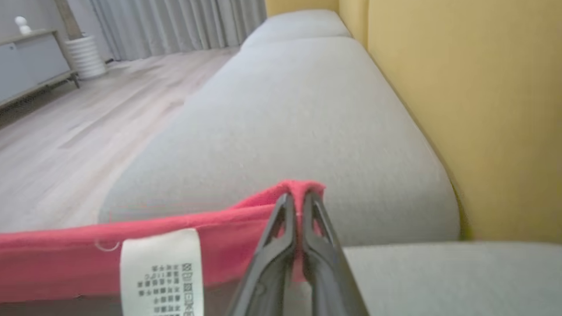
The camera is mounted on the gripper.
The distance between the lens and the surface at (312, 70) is 793 millimetres.
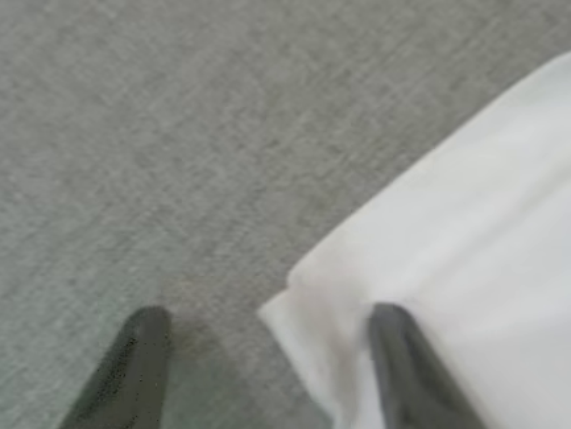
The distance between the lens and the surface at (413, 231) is 109 millimetres.
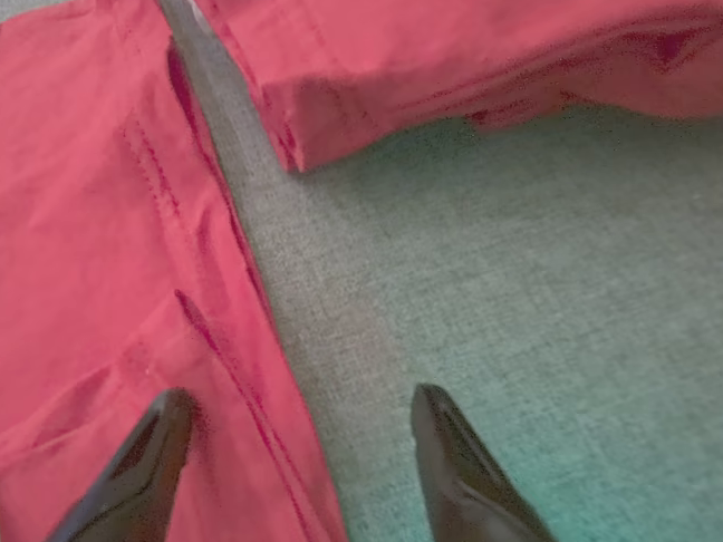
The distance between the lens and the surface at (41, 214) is 135 millimetres.
